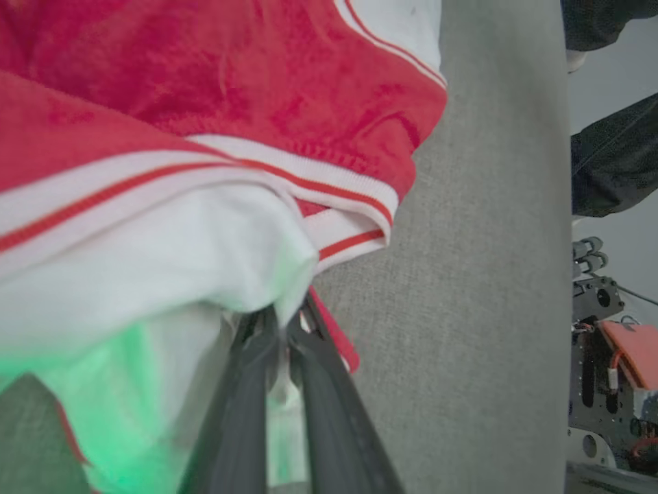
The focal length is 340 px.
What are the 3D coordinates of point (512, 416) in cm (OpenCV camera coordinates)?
(7.7, 7.2, 15.5)

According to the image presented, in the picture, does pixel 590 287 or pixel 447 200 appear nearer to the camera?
pixel 447 200

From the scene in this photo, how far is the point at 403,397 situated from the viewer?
0.433ft

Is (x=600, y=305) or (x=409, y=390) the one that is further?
(x=600, y=305)

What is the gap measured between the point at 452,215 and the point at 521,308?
0.055 meters

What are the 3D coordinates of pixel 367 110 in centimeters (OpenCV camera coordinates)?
(1.6, -5.7, 14.4)

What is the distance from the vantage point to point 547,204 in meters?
0.193

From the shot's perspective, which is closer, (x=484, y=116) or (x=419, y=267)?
(x=419, y=267)

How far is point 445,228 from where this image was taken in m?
0.157

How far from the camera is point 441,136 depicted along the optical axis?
0.550ft

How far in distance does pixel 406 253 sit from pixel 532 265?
0.244 feet

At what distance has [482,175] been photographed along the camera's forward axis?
0.175 meters

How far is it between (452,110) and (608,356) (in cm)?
46.6

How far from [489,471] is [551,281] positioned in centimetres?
9.4

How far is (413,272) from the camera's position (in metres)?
0.145

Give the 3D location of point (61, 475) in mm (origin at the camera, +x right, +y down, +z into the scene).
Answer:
(-77, 66, 87)

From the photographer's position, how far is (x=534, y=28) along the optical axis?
0.751ft

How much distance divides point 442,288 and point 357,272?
0.041m

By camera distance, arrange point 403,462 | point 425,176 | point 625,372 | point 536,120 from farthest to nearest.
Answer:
1. point 625,372
2. point 536,120
3. point 425,176
4. point 403,462

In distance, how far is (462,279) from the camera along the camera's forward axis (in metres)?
0.156

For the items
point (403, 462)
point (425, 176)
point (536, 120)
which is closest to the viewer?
point (403, 462)

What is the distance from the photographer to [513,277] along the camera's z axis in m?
0.170

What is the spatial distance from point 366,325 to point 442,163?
0.085m
